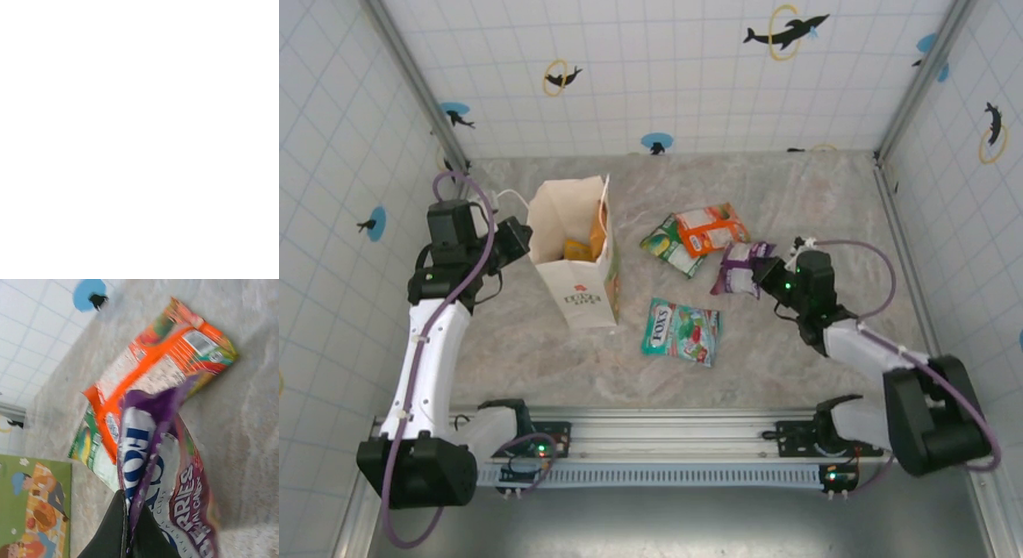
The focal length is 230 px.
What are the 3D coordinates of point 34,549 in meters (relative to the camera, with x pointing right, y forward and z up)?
(-0.146, 0.305, -0.182)

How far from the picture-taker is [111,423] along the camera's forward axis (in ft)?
0.840

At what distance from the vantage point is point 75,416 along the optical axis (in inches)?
17.72

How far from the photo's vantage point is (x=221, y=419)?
202 mm

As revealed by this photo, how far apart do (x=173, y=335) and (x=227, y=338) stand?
57 mm

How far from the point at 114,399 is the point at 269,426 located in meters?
0.157

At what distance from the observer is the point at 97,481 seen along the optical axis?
1.080 ft

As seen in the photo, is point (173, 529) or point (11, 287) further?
point (11, 287)

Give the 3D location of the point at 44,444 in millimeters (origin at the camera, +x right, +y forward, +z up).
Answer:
(-240, 557, -67)

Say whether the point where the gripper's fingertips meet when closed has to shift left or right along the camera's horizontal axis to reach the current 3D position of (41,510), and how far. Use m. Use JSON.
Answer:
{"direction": "left", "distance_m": 0.144}

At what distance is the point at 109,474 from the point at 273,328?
211 mm

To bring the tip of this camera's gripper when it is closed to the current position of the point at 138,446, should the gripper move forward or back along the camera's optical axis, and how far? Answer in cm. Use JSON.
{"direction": "back", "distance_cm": 1.9}

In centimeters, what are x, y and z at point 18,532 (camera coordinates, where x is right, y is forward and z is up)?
(-16.8, 30.0, -15.7)

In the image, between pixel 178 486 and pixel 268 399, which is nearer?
pixel 178 486

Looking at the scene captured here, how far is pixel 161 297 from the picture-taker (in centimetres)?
31.6

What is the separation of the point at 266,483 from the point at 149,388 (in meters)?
0.129

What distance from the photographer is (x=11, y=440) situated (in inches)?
31.96

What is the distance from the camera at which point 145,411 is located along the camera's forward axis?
7.7cm

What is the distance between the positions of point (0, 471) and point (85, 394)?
0.177m

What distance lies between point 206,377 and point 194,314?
0.083m

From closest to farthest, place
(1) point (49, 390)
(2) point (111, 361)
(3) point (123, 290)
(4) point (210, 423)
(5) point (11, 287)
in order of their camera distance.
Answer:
(4) point (210, 423)
(2) point (111, 361)
(3) point (123, 290)
(5) point (11, 287)
(1) point (49, 390)

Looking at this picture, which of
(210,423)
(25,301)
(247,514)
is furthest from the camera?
(25,301)

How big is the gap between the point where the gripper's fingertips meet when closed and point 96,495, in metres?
0.245

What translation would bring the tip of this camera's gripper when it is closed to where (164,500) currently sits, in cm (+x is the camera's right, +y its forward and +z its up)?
(1.6, 1.2, -0.3)

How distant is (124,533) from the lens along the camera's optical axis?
0.064 m

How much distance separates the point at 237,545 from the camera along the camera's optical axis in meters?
0.168

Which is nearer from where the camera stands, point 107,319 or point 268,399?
point 268,399
